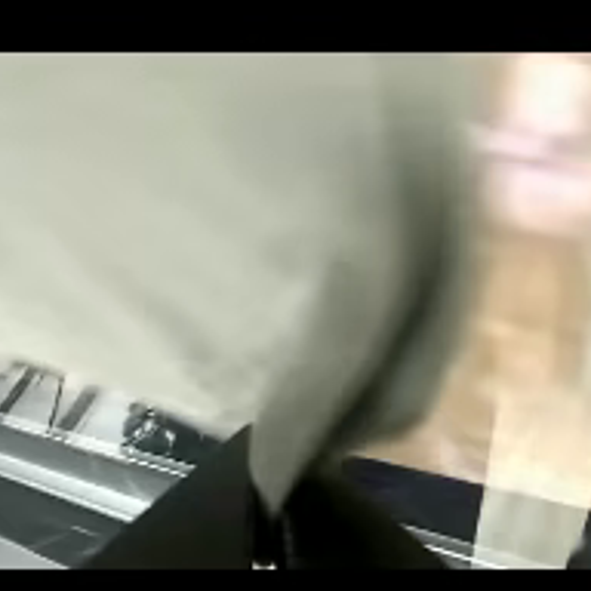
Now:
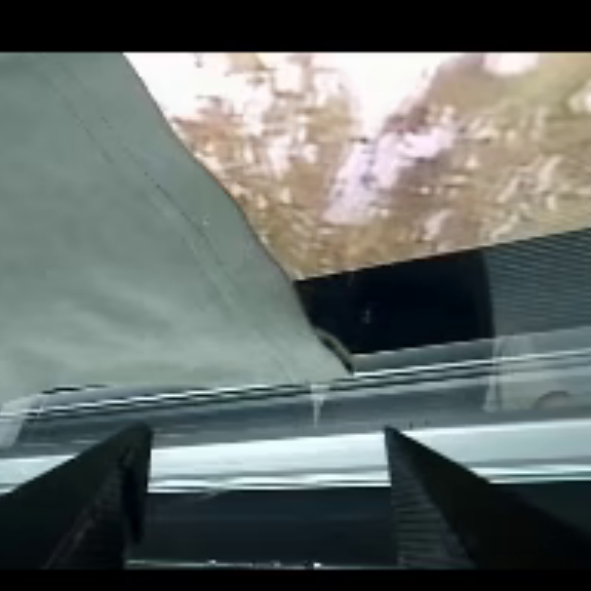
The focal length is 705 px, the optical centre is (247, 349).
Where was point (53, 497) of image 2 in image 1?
on the gripper
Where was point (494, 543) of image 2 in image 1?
on the gripper
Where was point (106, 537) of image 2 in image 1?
on the gripper
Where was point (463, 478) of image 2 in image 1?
on the gripper
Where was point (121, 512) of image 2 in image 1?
on the gripper
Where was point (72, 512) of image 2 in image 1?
on the gripper
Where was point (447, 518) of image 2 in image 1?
on the gripper
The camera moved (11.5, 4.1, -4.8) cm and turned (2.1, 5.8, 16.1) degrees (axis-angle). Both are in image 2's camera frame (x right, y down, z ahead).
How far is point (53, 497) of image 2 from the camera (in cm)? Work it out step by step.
Match in image 1: it moves with the camera, so can't triangulate
Estimated depth ≈ 12.1 cm
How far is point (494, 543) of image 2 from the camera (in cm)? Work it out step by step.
Match in image 1: it moves with the camera, so can't triangulate
Estimated depth ≈ 10.5 cm
